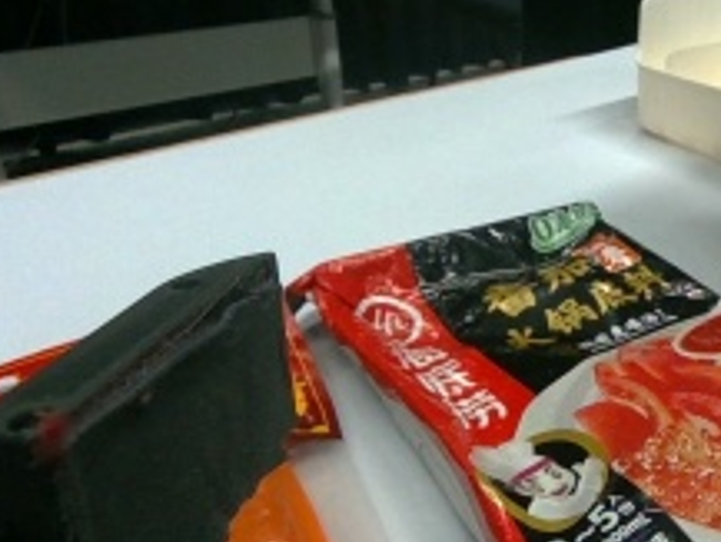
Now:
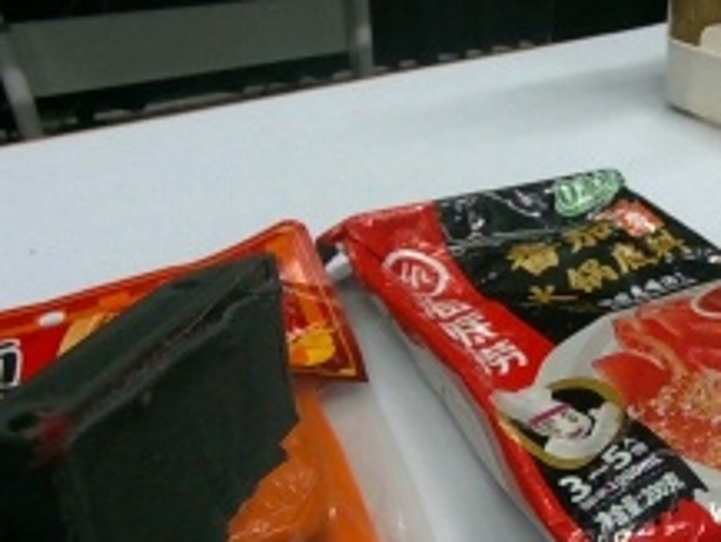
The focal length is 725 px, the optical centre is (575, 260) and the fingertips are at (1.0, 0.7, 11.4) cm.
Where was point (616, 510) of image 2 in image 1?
out of view
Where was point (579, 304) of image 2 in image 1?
[559, 347]
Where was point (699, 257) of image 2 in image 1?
[679, 293]
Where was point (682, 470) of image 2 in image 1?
[672, 529]
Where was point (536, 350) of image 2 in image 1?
[516, 400]
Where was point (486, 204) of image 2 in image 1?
[460, 244]
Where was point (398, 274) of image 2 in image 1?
[371, 322]
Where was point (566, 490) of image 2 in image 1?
out of view
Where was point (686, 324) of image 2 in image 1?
[668, 366]
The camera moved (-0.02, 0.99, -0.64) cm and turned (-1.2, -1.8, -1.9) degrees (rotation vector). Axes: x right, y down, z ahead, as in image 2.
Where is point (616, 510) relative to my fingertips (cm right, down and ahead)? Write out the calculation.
In image 1: out of view, so can't triangulate
Estimated depth ≈ 17.3 cm
Right of the camera = (x - centre x) × depth / focal length = (616 - 575) × 17.3 / 725 = 1.0 cm
Down from the camera = (y - centre y) × depth / focal length = (510 - 260) × 17.3 / 725 = 6.0 cm
From the fingertips = (right, down, depth) - fingertips = (1.0, 6.0, 17.3) - (1.0, 0.7, 11.4) = (0.0, 5.3, 5.9) cm
Is that point where the fingertips would close? no
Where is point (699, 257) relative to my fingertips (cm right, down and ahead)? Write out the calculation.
In image 1: (679, 293)
Lens distortion: small
Without the rotation = (679, 293) rotated by (1.2, 1.8, 1.9) degrees = (701, 282)
Disparity in y = 282 - 257 = 25 px
Pixels from centre = 282 - 260 = 22 px
Depth = (focal length × move down - pixels from centre × move ahead) / disparity = (725 × 0.99 - 22 × (-0.64)) / 25 = (717.75 - (-14.08)) / 25 = 731.83 / 25 = 29.3 cm
Right of the camera = (x - centre x) × depth / focal length = (699 - 575) × 29.3 / 725 = 5.0 cm
Down from the camera = (y - centre y) × depth / focal length = (257 - 260) × 29.3 / 725 = -0.1 cm
From the fingertips = (right, down, depth) - fingertips = (5.0, -0.1, 29.3) - (1.0, 0.7, 11.4) = (4.0, -0.8, 17.9) cm
Is that point where the fingertips would close? no
